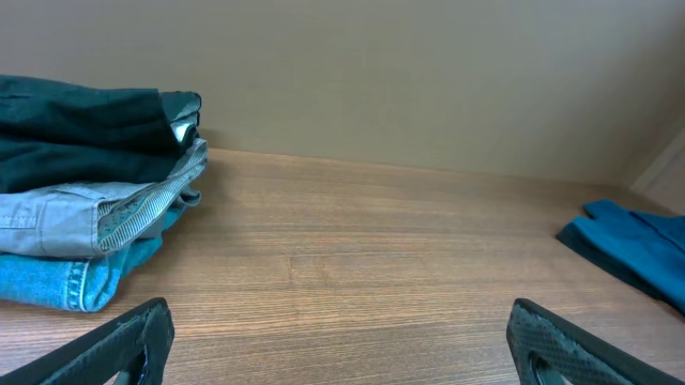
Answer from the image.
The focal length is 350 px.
Operator: depth of pixel (537, 347)
Robot: 8.1 cm.
Operator: What's the distance from my viewpoint to pixel (305, 134)?
Robot: 61.0 cm.
Operator: Could you estimate how far pixel (347, 328) is from the camera?
Robot: 31.6 cm.
Operator: What depth does the camera see pixel (450, 121) at?
Robot: 66.6 cm.
Operator: Checking: how far is pixel (659, 274) from my camera right now?
Robot: 48.6 cm.
